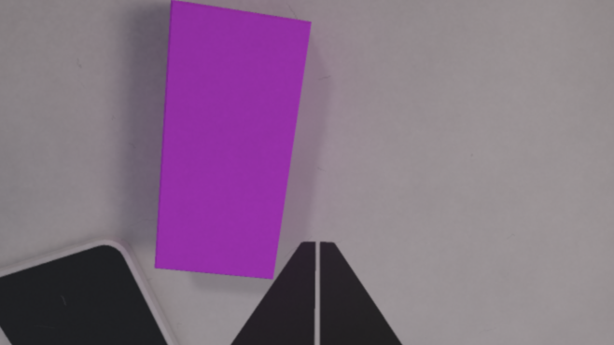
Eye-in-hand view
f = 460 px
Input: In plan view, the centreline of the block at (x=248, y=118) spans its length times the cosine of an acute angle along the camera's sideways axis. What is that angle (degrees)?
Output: 81
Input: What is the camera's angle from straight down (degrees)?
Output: 19
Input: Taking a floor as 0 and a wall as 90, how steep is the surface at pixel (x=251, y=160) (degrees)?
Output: 0
